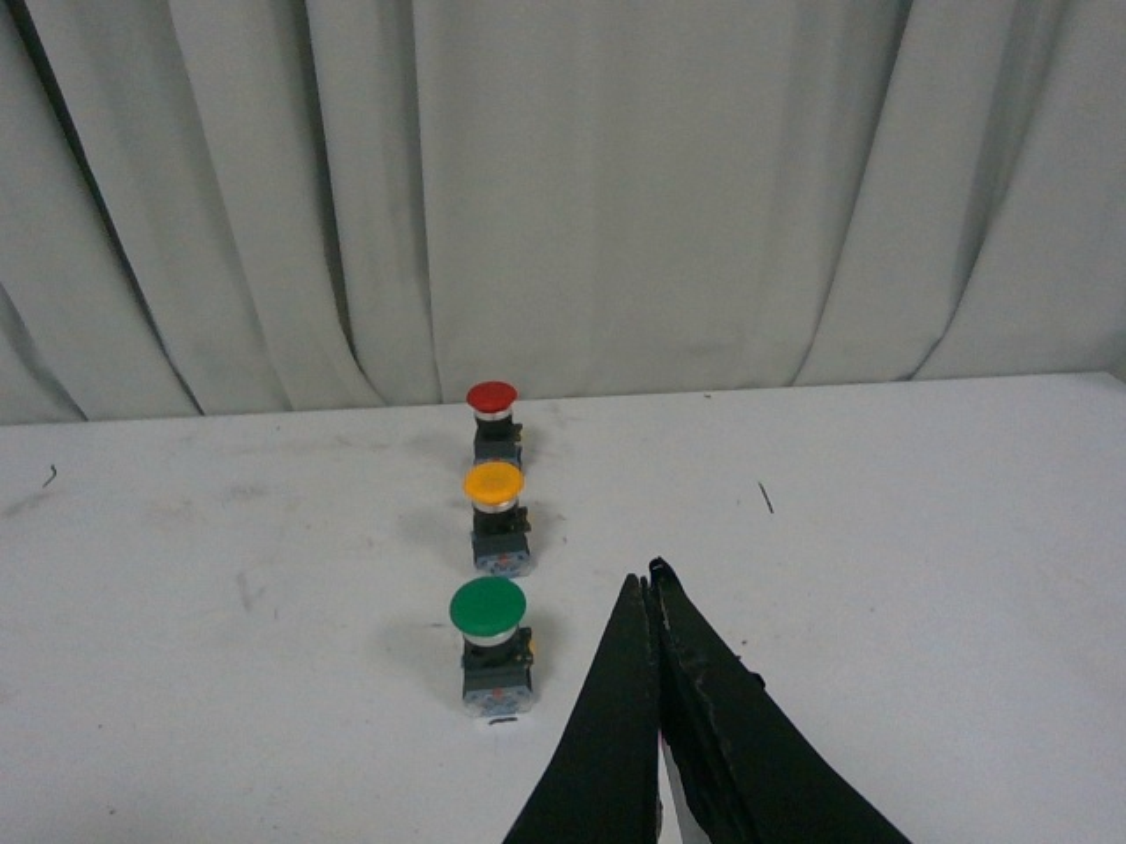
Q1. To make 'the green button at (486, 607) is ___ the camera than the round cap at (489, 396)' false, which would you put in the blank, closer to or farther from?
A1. Farther from

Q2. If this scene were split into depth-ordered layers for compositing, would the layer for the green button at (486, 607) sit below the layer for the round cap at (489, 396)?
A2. No

